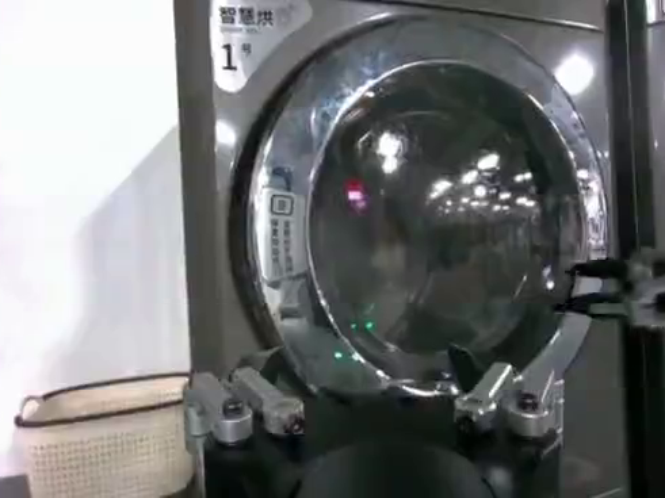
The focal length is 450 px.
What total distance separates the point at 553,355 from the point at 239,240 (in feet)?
1.497

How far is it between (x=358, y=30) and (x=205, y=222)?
317 mm

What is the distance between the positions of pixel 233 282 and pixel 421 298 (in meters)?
0.255

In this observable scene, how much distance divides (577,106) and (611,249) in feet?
0.812

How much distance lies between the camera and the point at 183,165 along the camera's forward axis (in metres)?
0.572

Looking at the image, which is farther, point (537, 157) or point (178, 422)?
point (178, 422)

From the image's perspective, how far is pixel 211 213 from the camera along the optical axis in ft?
1.815

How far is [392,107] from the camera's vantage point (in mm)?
601

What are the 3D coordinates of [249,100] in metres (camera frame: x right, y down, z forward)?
(-0.102, -0.183, 0.559)

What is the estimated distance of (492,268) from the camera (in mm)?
642

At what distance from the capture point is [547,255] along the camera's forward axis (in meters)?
0.650

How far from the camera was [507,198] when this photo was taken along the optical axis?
2.134ft

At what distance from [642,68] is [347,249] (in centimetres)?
60.4

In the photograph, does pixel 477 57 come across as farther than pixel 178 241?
No

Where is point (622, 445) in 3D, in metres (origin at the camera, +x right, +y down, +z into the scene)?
(0.484, 0.329, 0.717)

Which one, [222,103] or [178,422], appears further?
[178,422]

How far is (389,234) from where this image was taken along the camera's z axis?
60.9 cm

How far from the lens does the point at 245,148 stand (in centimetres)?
55.8

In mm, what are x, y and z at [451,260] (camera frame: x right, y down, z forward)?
(170, 16, 629)

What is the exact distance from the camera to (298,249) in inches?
20.18

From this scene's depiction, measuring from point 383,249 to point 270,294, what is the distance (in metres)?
0.179
